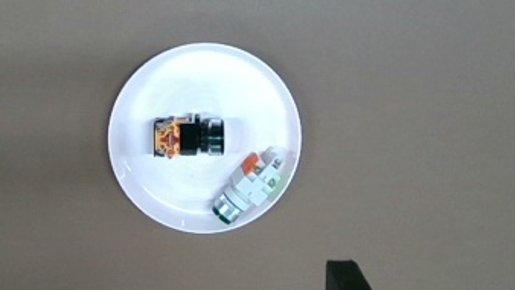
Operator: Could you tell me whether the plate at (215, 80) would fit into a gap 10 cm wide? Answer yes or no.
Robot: No
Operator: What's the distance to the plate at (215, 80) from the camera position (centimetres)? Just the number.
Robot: 57.3
